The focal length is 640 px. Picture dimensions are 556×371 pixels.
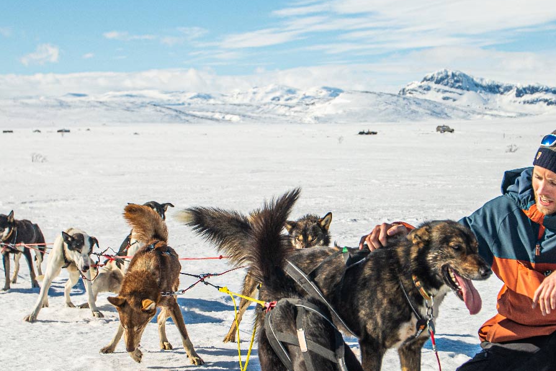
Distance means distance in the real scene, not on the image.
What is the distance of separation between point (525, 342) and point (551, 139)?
0.96m

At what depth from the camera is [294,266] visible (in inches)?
117

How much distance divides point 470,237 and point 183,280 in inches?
187

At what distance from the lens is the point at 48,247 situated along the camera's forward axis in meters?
7.00

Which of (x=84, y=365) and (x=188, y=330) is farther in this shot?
(x=188, y=330)

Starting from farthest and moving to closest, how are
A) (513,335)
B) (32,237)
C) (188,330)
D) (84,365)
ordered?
1. (32,237)
2. (188,330)
3. (84,365)
4. (513,335)

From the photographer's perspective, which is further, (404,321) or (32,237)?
(32,237)

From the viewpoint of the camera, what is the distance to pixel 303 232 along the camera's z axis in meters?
5.13

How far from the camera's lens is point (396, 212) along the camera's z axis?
1042 centimetres

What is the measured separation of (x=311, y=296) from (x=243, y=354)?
174 cm

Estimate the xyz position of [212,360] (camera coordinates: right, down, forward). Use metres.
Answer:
(-0.42, 1.16, 4.22)

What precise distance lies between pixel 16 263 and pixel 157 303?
136 inches

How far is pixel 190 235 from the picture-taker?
937 cm

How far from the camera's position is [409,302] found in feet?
9.87

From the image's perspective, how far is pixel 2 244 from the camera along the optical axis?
670cm

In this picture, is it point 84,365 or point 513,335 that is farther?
point 84,365

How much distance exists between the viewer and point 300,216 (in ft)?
33.5

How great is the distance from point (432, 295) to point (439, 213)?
7339mm

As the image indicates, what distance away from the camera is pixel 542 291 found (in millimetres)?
2632

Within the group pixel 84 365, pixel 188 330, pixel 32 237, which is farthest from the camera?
pixel 32 237

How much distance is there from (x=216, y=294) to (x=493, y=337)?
389cm

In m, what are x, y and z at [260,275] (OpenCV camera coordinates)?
(-0.07, 0.43, 3.02)

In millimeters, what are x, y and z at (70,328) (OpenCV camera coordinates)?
(-1585, 1116, 5069)
